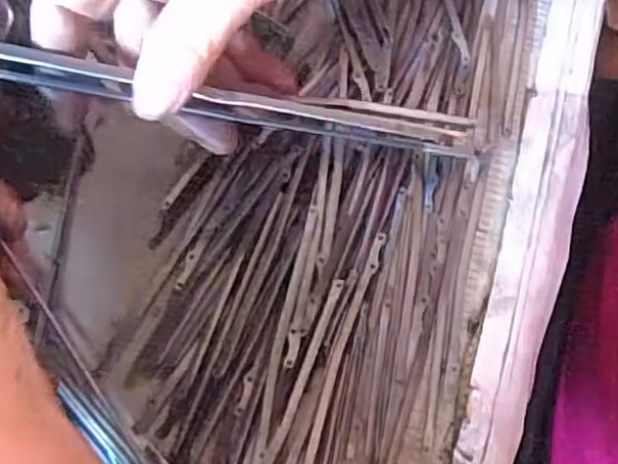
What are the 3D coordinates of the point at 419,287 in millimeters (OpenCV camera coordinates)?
(40, 20, 251)

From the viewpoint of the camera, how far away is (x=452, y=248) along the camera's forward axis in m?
0.255

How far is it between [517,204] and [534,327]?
0.046 meters

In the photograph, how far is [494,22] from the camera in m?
0.281

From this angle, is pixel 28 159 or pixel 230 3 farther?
pixel 28 159

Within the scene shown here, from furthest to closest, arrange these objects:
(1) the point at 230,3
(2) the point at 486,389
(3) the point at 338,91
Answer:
(3) the point at 338,91, (2) the point at 486,389, (1) the point at 230,3

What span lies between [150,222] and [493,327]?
0.135m

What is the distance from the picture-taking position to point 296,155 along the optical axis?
0.265m

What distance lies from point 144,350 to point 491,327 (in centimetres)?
12.4

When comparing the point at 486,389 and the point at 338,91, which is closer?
the point at 486,389

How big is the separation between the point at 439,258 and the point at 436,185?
28 millimetres

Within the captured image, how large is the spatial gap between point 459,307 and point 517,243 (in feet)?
0.104

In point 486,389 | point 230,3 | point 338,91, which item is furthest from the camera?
point 338,91

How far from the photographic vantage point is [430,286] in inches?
9.90

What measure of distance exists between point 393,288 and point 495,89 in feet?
0.303

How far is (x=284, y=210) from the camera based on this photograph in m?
0.262

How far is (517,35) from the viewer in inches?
10.97

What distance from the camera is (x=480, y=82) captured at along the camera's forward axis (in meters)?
0.274

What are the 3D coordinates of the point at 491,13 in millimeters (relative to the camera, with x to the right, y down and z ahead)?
(76, -91, 282)

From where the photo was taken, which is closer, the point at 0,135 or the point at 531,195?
the point at 531,195

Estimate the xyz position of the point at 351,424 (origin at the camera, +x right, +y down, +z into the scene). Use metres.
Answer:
(0.015, 0.067, 0.245)

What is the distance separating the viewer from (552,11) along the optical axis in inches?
11.03

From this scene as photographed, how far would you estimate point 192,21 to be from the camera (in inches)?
8.44
